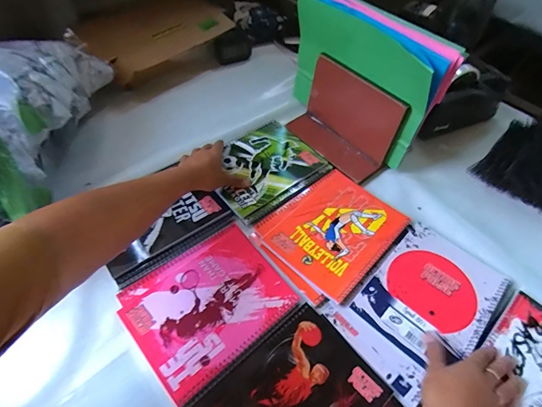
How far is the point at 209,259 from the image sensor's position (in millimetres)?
496

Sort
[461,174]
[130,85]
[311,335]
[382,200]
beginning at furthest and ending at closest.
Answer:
[130,85], [461,174], [382,200], [311,335]

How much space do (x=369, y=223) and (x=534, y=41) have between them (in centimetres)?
176.0

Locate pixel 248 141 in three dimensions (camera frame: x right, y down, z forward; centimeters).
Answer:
(-4.2, -11.7, 64.1)

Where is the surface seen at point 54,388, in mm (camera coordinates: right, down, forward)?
(-252, 215, 396)

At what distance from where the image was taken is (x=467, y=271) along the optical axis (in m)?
0.50

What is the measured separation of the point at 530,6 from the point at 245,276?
186.3cm

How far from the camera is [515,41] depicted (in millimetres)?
1703

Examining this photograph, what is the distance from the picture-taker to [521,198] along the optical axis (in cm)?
60.1

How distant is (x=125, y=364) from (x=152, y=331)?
4.6 cm

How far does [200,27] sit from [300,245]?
22.38 inches

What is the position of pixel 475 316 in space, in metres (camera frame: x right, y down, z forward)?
(0.274, 0.151, 0.456)

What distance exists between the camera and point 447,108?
649 millimetres

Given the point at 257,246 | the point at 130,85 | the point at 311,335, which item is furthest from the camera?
the point at 130,85

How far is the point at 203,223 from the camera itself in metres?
0.54

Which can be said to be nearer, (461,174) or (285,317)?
(285,317)

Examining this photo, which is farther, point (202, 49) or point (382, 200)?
point (202, 49)

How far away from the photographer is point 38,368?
40.7 cm

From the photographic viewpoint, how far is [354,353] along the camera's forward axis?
429mm

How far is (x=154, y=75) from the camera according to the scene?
0.72m

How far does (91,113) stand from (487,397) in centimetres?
76.1

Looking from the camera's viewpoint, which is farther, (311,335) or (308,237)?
(308,237)

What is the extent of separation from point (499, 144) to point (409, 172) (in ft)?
0.66
